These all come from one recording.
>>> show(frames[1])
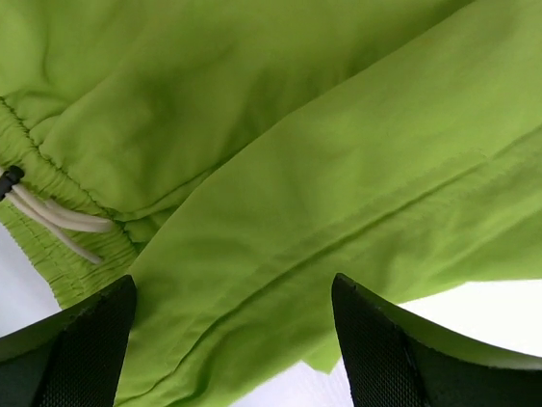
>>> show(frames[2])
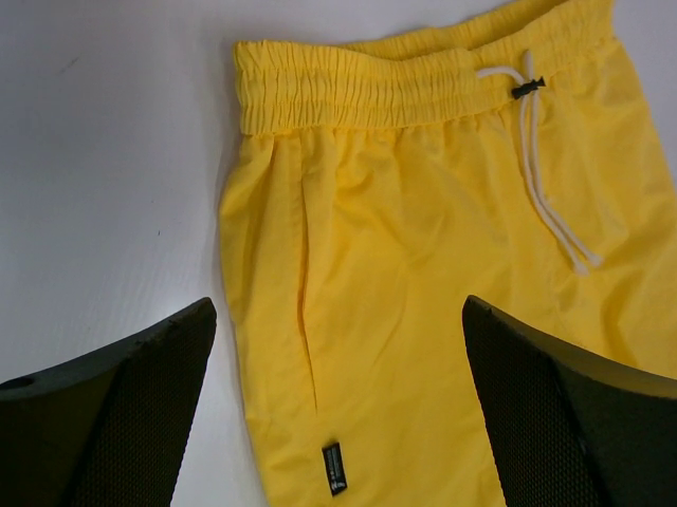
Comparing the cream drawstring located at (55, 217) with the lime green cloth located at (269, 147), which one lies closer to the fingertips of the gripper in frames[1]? lime green cloth
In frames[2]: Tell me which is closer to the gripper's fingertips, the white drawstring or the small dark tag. small dark tag
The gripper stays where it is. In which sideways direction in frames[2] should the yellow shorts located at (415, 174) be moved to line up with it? left
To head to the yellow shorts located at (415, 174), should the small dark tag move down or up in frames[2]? up
